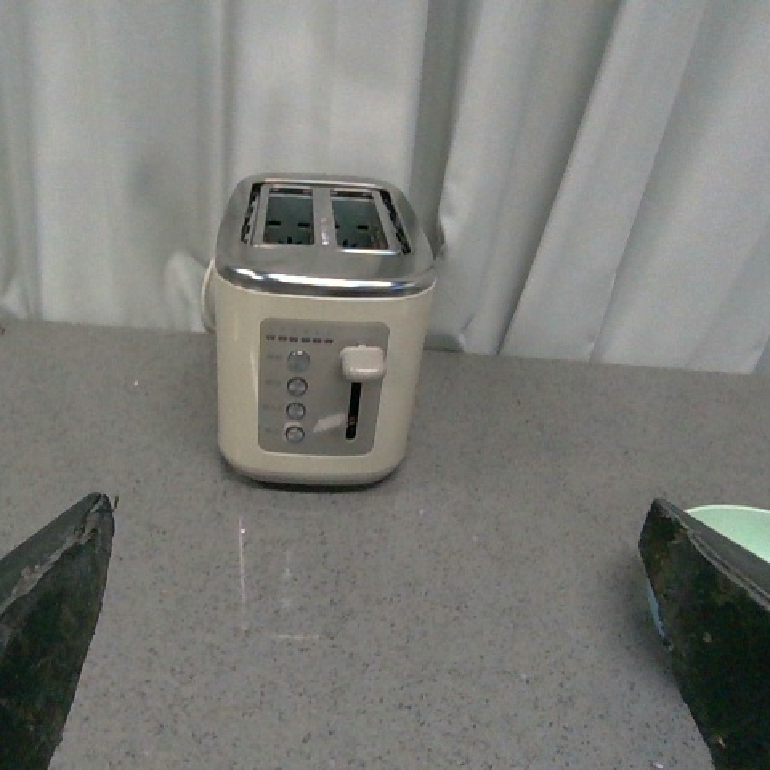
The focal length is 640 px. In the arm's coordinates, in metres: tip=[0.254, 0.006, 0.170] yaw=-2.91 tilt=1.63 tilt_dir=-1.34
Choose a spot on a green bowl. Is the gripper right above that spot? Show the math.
Green bowl: pixel (769, 541)
Where the gripper would land: below the picture
Offset right in the picture ≈ 0.287 m
Offset up in the picture ≈ 0.233 m
Picture right, in the arm's axes = (cos(yaw), sin(yaw)) = (cos(-2.91), sin(-2.91)) = (-0.973, -0.230)
Picture up, in the arm's axes = (-sin(yaw), cos(yaw)) = (0.230, -0.973)
Move = offset right × picture right + offset up × picture up = 0.287 × (-0.973, -0.230) + 0.233 × (0.230, -0.973) = (-0.226, -0.293) m
Target = tip + move = (0.254, 0.006) + (-0.226, -0.293) = (0.028, -0.287) m
Length of the move = √((-0.226)² + (-0.293)²) = 0.370 m
Lined up (within 0.02 m)? 0.370 ≥ 0.02, so no
